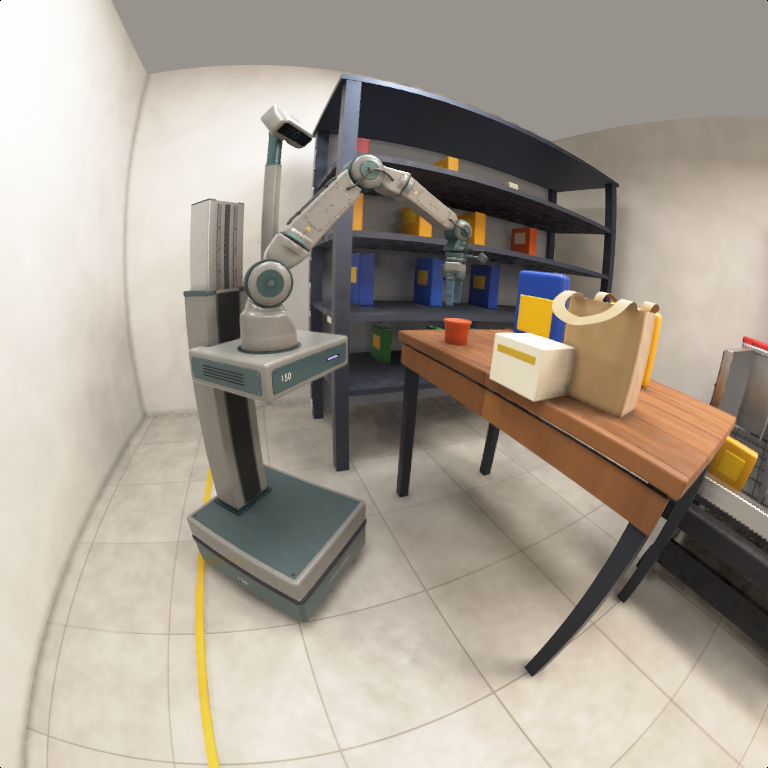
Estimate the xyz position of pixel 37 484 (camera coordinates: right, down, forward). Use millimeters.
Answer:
(-1332, 386, 701)

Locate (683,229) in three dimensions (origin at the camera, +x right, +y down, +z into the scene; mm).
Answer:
(2302, -1188, 1554)

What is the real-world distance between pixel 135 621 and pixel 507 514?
1589mm

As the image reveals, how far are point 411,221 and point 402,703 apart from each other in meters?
2.21

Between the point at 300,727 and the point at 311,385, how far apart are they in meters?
1.95

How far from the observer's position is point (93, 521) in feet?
3.32

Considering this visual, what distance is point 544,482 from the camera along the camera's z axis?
1.59 metres

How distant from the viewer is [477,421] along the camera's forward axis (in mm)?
2317

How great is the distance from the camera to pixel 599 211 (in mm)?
2268

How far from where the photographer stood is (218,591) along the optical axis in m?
0.89

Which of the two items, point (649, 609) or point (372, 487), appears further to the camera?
point (372, 487)

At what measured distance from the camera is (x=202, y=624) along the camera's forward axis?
738mm

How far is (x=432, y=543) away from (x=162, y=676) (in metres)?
1.11

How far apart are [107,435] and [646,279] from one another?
3994mm

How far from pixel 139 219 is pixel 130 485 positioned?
1733 millimetres

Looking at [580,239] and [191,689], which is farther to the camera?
[580,239]

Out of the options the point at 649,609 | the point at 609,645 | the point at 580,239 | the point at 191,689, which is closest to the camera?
the point at 191,689

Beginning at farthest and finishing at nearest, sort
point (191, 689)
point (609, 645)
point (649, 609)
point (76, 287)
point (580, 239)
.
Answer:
point (580, 239)
point (76, 287)
point (649, 609)
point (609, 645)
point (191, 689)

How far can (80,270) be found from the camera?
3.615 feet

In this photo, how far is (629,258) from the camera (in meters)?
2.10

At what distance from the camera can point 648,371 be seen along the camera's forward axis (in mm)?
707

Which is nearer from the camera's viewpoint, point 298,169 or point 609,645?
point 609,645

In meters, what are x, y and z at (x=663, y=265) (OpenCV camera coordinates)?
(2.226, -0.944, 1.810)
